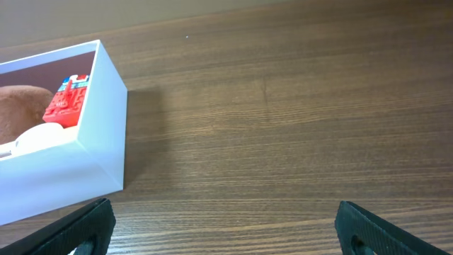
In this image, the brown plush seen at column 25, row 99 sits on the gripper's left.
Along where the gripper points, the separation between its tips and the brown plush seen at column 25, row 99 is 0.182m.
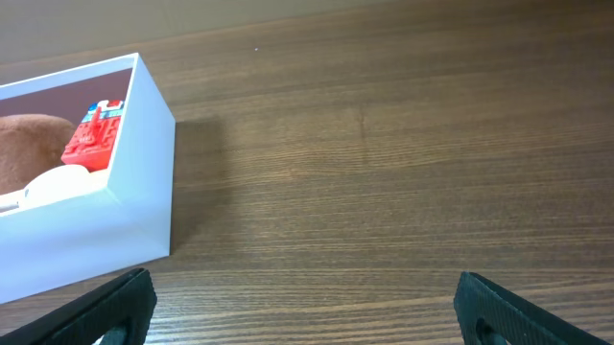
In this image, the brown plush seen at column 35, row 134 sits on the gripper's left.
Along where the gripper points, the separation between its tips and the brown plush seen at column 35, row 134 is 0.179m.
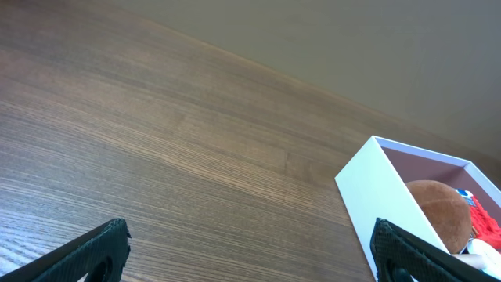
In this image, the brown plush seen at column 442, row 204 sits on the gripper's right.
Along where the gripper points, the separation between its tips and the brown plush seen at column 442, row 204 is 0.163m.
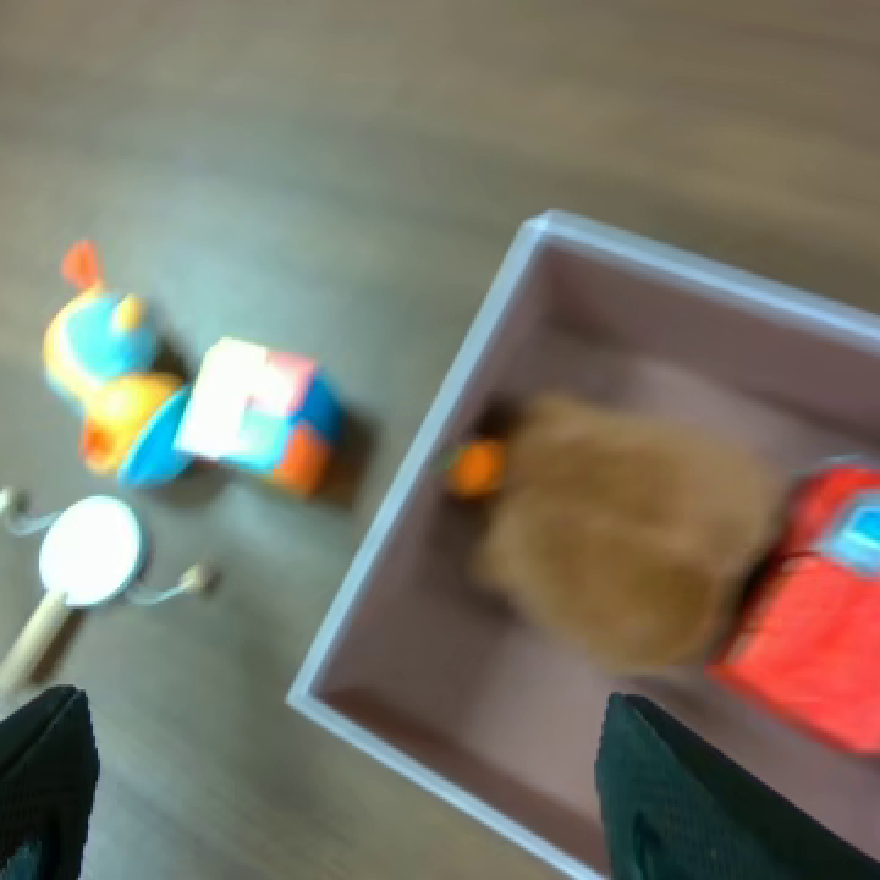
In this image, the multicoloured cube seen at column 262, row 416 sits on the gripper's left.
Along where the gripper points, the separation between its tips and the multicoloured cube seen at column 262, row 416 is 0.240m.
